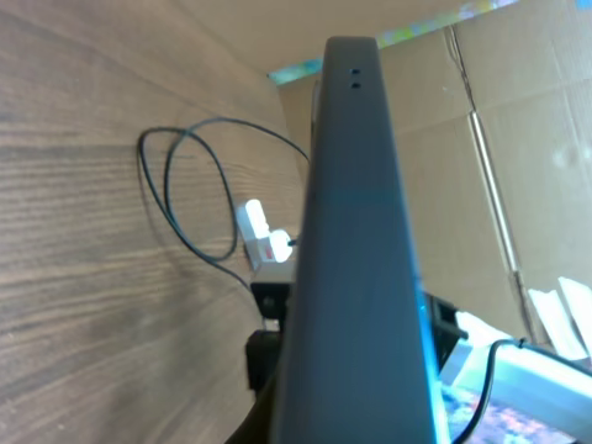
- How far back from the lens is point 82,114, in centimetres? Just the number.
= 39.0
- Estimate depth: point 424,189. Report lengths in centimetres. Just the number.
= 95.2
- How far back from the lens is point 490,201, in centimetres? Just the number.
= 91.2
- Let me know the depth of point 292,202. Report lengths in centimetres. Just the number.
= 92.4
- How far from the camera would you say point 418,185 is, in centimetres? Just the number.
= 95.6
- For this image, determine the depth of point 291,174. Report lengths in centimetres. Just the number.
= 97.0
